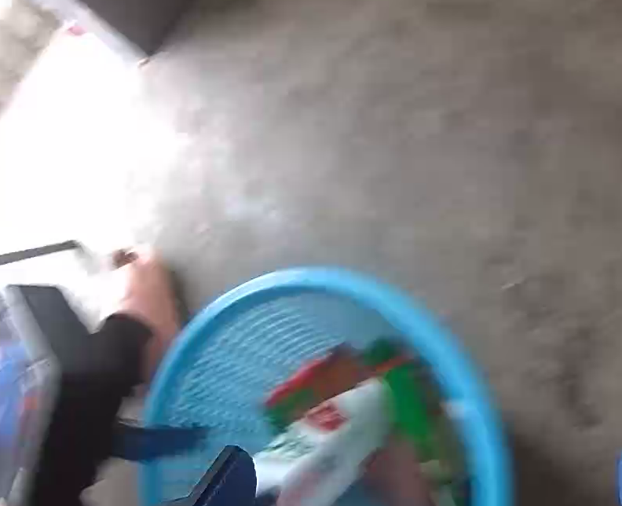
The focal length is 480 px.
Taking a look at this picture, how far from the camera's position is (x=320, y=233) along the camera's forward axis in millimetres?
546

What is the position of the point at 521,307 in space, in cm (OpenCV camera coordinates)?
(18.6, 4.7, 39.8)

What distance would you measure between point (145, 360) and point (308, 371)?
296 mm

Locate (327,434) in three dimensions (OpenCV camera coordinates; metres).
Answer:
(0.008, 0.119, 0.305)

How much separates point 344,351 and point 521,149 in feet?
0.93

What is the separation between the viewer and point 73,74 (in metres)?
1.31

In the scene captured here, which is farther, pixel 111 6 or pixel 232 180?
pixel 111 6

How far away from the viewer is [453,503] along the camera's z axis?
281 mm

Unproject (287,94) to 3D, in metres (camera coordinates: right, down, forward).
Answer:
(-0.042, -0.229, 0.679)

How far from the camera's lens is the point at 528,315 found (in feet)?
1.29

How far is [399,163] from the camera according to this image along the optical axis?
52.8 cm

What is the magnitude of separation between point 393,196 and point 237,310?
0.862ft

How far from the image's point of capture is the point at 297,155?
0.61 metres

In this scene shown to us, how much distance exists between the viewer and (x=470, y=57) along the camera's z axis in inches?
21.27

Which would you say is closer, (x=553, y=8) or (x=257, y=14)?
(x=553, y=8)

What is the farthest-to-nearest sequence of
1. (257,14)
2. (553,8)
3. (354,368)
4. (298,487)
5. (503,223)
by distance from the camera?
1. (257,14)
2. (553,8)
3. (503,223)
4. (354,368)
5. (298,487)

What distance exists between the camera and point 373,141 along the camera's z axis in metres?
0.56

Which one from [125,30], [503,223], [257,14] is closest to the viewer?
[503,223]

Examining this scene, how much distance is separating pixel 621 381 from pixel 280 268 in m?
0.38

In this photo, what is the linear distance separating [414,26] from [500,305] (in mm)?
420

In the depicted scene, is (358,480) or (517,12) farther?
(517,12)

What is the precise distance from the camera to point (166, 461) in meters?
0.32

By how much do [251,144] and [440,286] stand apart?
0.36 meters
